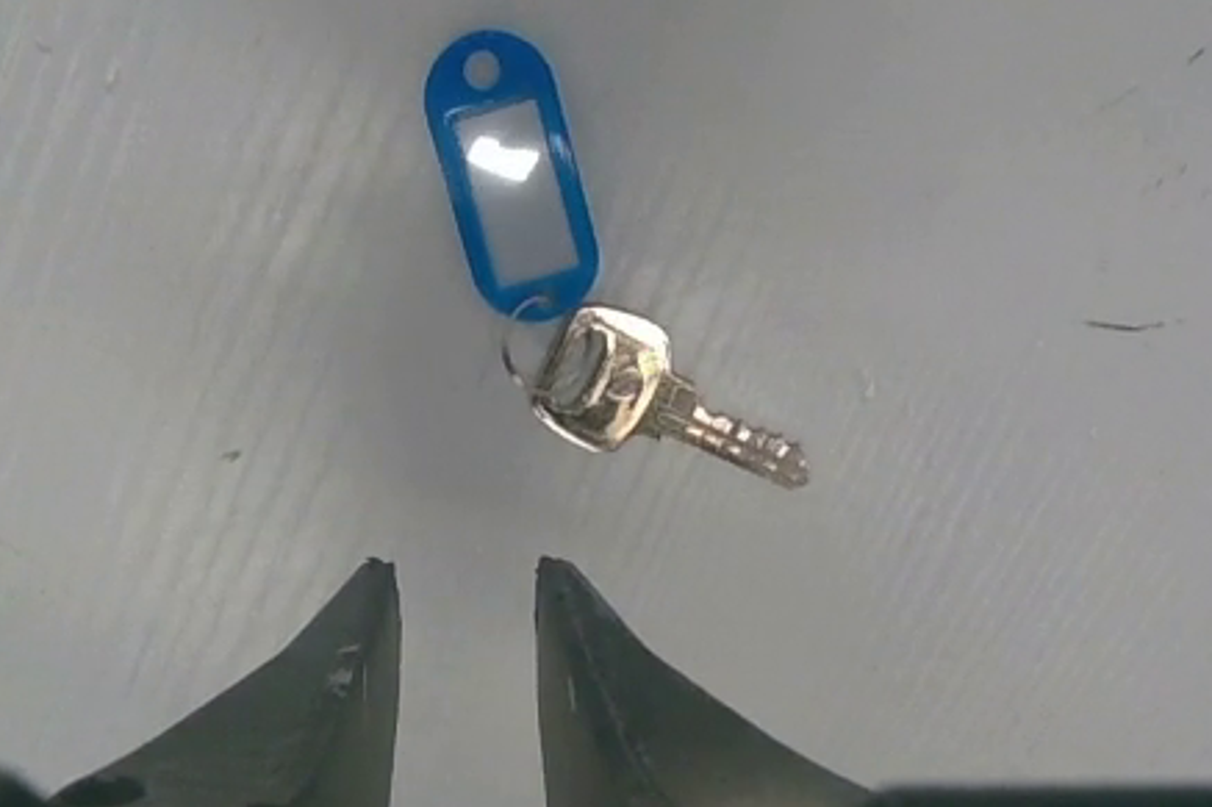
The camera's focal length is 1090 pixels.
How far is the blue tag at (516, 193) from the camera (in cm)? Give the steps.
Real span ≈ 4.9 cm
Edge pixels: (472, 33), (551, 316)
Span in the image = √((551 − 472)² + (316 − 33)²) = 294 px
Depth = focal length × real span ÷ span in the image = 1090 × 4.9 ÷ 294 = 18.2 cm
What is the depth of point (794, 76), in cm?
18.0
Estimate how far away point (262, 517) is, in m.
0.200
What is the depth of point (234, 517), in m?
0.200
